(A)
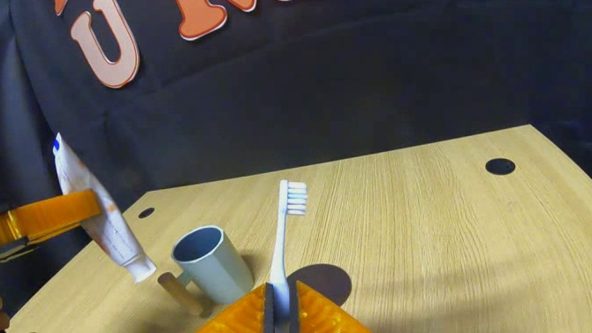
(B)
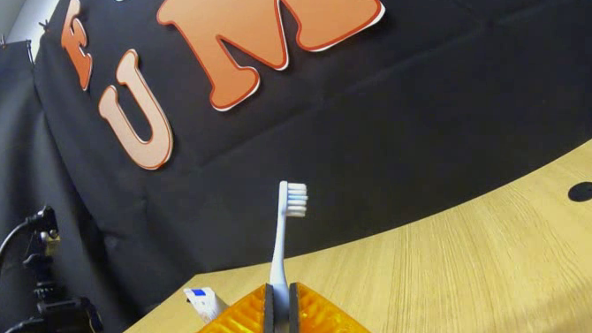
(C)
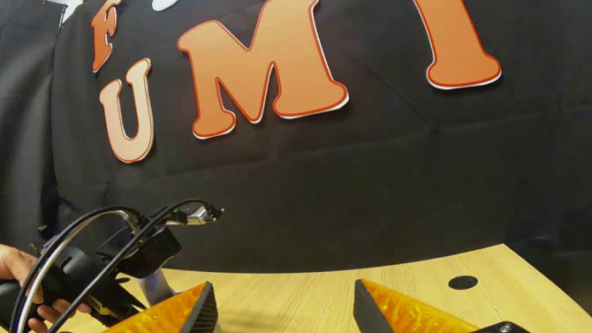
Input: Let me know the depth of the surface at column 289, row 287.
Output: 0.538m.
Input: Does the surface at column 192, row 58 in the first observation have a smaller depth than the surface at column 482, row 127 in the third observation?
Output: No.
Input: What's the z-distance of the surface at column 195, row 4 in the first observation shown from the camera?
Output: 0.446m.
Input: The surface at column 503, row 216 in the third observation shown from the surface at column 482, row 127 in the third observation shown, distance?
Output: 0.201m.
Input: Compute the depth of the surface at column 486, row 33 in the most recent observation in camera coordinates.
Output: 0.392m.
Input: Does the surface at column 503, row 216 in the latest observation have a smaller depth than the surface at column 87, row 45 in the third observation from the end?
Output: Yes.
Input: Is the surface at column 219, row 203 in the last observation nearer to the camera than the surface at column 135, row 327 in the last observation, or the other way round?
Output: The surface at column 135, row 327 in the last observation.
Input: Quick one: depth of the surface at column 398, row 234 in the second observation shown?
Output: 0.492m.
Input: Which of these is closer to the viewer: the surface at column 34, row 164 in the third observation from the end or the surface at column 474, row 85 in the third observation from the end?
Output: The surface at column 474, row 85 in the third observation from the end.
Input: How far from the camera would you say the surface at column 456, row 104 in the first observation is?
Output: 0.455m.
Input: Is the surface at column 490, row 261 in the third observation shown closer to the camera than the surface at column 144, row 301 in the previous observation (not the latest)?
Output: Yes.
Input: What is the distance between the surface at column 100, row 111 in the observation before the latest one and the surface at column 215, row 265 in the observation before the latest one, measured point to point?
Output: 0.632m.
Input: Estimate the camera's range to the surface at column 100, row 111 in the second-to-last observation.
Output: 0.703m.
